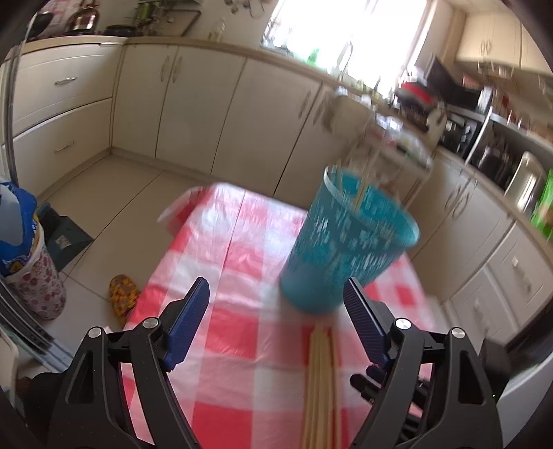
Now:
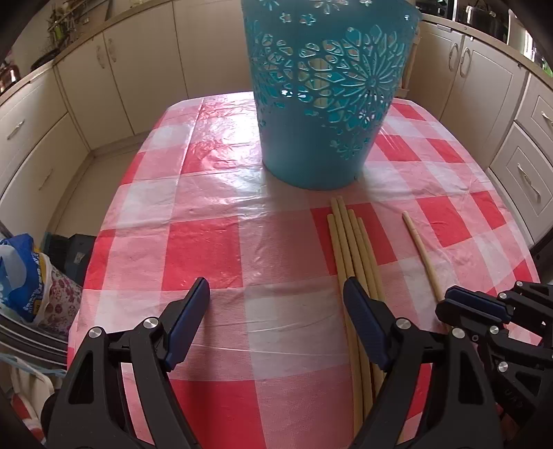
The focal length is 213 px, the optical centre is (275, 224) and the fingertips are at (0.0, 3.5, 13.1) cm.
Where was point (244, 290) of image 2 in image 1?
[255, 363]
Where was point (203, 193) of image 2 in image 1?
[237, 292]
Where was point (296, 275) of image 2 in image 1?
[285, 361]
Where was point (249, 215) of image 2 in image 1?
[265, 319]
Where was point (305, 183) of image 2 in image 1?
[302, 308]
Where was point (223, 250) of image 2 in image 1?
[246, 336]
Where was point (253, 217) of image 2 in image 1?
[267, 320]
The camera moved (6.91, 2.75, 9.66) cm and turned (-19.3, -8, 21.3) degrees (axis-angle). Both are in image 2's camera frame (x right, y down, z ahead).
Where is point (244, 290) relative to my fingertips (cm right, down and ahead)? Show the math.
In image 1: (255, 363)
Lens distortion: too large to triangulate
Estimated depth ≈ 12.6 cm
Right of the camera ≈ -1.9 cm
Down from the camera ≈ 4.1 cm
From the fingertips = (right, down, depth) - fingertips = (-1.9, 4.1, 12.6) - (0.0, 3.5, 13.1) = (-1.9, 0.6, -0.5) cm
Between the fingers? yes
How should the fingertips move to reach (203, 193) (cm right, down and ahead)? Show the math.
In image 1: (237, 292)
Lens distortion: small
Corrected for the turn = (237, 292) rotated by (19.3, 8, -21.3) degrees = (281, 222)
Shift in x = 281 - 203 = 78 px
Pixels from centre = 281 - 275 = 6 px
Depth = (focal length · move right - pixels from centre · move ahead) / shift = (213 · 6.91 - 6 · 9.66) / 78 = (1471.83 - 57.96) / 78 = 1413.87 / 78 = 18.1 cm
Right of the camera ≈ -6.4 cm
Down from the camera ≈ -2.7 cm
From the fingertips = (right, down, depth) - fingertips = (-6.4, -2.7, 18.1) - (0.0, 3.5, 13.1) = (-6.4, -6.2, 5.0) cm
Between the fingers? no
